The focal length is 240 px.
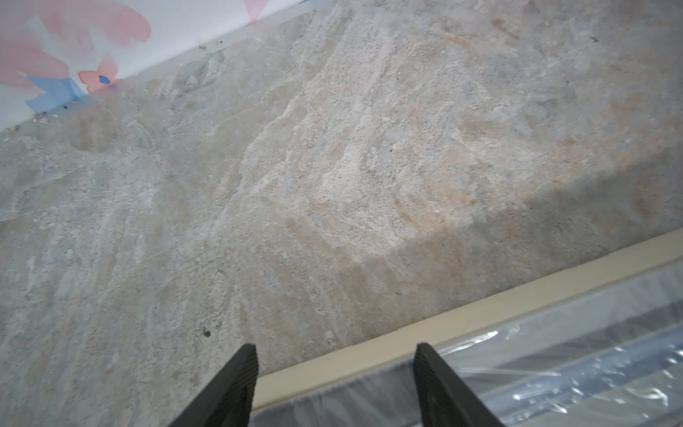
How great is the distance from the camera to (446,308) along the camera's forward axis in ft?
0.518

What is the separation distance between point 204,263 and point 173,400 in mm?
81

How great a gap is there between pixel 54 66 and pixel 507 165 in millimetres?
398

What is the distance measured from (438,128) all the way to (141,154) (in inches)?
9.87

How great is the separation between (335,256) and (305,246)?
0.078ft

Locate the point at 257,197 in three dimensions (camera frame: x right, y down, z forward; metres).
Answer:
(-0.062, -0.014, 0.187)

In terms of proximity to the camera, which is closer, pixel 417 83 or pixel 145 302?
pixel 145 302

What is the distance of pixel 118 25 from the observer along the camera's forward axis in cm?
21.5

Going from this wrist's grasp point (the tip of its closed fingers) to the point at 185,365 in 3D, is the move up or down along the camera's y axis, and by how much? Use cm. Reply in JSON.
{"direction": "down", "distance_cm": 4.1}

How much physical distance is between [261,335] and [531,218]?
20.3 centimetres

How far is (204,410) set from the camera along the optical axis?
0.062 meters

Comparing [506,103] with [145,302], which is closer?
[145,302]

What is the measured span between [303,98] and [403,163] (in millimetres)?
104

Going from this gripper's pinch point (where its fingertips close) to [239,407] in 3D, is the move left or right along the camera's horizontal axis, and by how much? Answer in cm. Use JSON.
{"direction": "left", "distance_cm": 3.2}

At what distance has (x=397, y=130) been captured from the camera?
196mm

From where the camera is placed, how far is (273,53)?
0.744 ft

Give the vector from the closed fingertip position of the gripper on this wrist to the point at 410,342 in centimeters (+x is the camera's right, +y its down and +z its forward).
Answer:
(4.4, 2.0, 4.9)

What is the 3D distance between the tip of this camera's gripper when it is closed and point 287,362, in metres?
0.076

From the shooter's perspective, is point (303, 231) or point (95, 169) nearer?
point (303, 231)

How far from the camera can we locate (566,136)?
0.187 metres

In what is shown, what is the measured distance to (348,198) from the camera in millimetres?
182

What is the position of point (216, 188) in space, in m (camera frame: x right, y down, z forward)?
(-0.096, -0.022, 0.191)

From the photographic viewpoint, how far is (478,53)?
0.214m

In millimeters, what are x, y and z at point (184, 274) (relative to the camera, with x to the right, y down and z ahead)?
(-110, 39, 174)

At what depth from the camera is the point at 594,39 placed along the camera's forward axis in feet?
0.694
